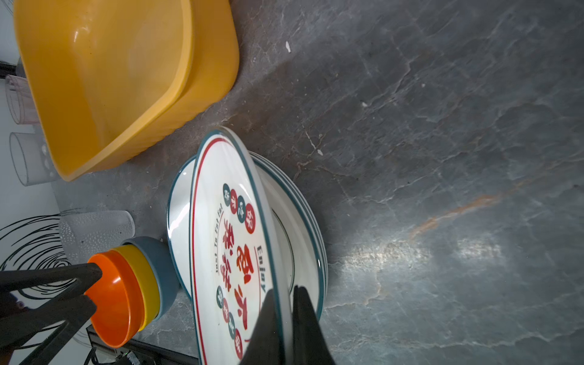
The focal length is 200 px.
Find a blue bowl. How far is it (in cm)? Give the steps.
Location: (155, 250)
Endpoints: (141, 236), (169, 307)
Size in pixels = sqrt((169 - 141)^2 + (307 - 236)^2) = 76 px
Real size: about 10.3 cm
Depth = focal length * real size / size in pixels = 200 * 10.3 / 76 = 27.1 cm
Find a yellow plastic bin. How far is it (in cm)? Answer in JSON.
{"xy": [128, 65], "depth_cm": 28.6}
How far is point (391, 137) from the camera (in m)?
0.150
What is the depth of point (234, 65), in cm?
18.9
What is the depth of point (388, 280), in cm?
16.7
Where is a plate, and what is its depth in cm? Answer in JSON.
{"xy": [236, 257], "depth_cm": 15.5}
